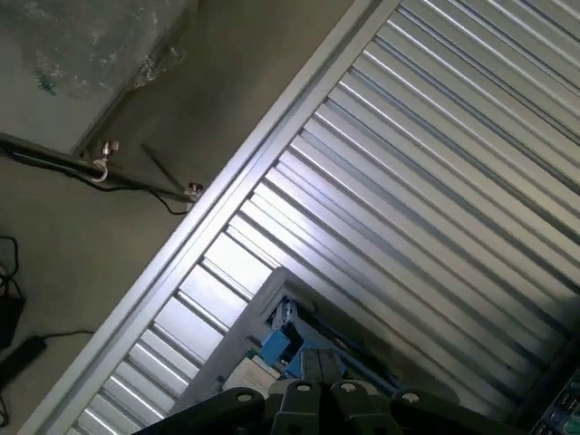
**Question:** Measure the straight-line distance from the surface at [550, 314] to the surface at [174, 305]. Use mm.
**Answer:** 361 millimeters

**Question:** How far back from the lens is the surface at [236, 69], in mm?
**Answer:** 1229 millimeters

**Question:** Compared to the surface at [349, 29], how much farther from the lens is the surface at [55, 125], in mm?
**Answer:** 724 millimeters

